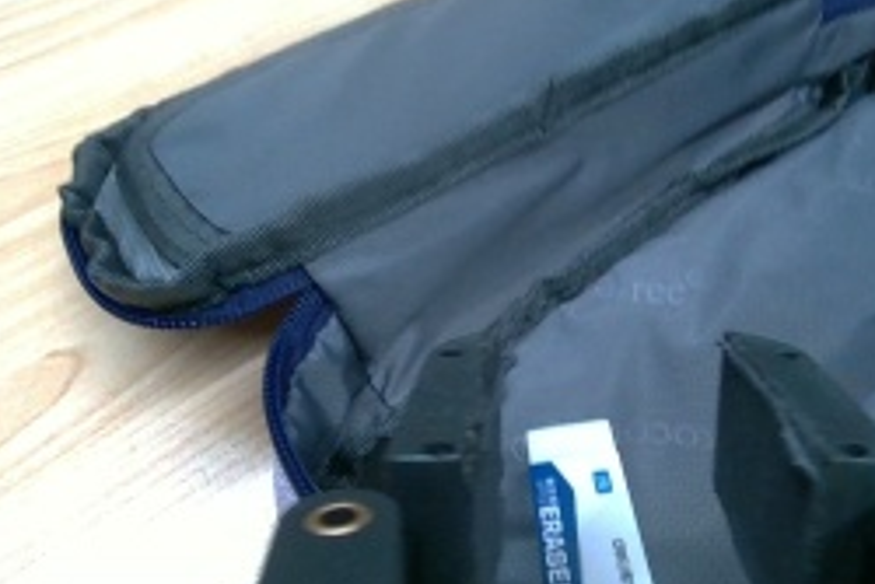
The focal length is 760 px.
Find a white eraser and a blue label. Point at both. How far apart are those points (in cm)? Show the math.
White eraser: at (593, 564), depth ≈ 13.1 cm
Blue label: at (554, 498), depth ≈ 14.1 cm
Offset in the image plane ≈ 1.2 cm
Depth offset = 14.1 − 13.1 = 1.0 cm
Straight-line distance = √(offset in the image plane² + depth offset²) = √(1.2² + 1.0²) = 1.6 cm
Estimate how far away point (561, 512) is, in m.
0.14
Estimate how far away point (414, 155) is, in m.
0.15
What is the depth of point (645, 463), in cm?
15.9
